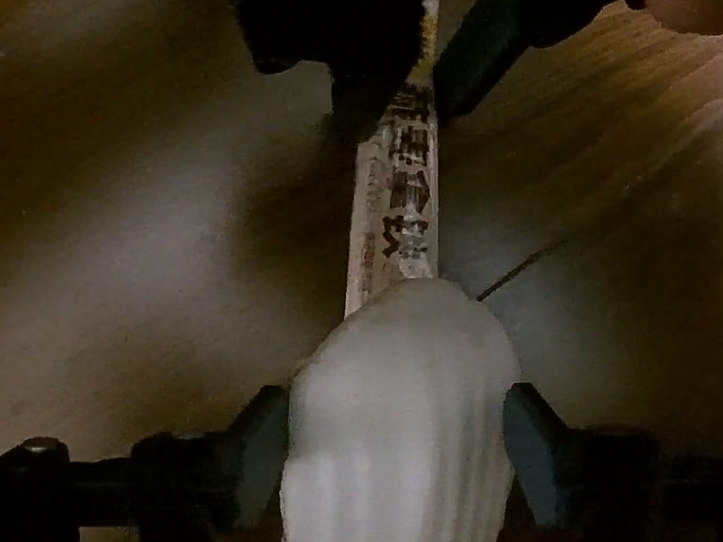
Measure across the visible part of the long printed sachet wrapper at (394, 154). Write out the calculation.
Real size: about 2.0 cm
Opposite edges: (358, 152), (438, 158)
Size in the image = sqrt((438 - 358)^2 + (158 - 152)^2) = 80 px
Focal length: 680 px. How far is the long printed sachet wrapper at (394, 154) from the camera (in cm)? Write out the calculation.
Distance = focal length * real size / size in the image = 680 * 2.0 / 80 = 17.0 cm
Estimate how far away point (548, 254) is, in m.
0.203
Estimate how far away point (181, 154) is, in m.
0.184
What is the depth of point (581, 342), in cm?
19.9
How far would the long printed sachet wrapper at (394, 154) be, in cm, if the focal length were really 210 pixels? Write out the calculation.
Distance = focal length * real size / size in the image = 210 * 2.0 / 80 = 5.2 cm
